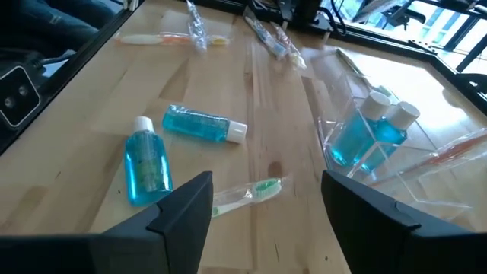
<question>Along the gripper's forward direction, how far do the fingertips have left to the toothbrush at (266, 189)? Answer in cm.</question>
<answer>~10.1 cm</answer>
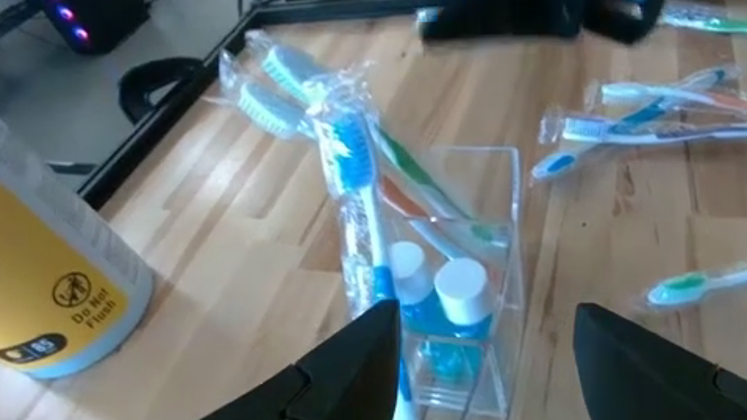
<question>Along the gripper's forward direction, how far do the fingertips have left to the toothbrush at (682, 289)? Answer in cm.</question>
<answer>~15.5 cm</answer>
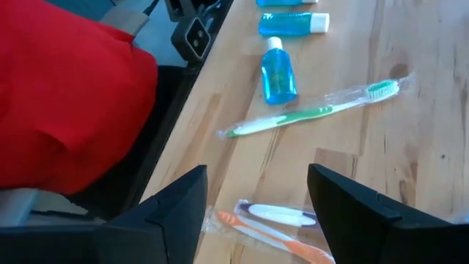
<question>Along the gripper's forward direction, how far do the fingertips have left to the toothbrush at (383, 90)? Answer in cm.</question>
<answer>~13.7 cm</answer>
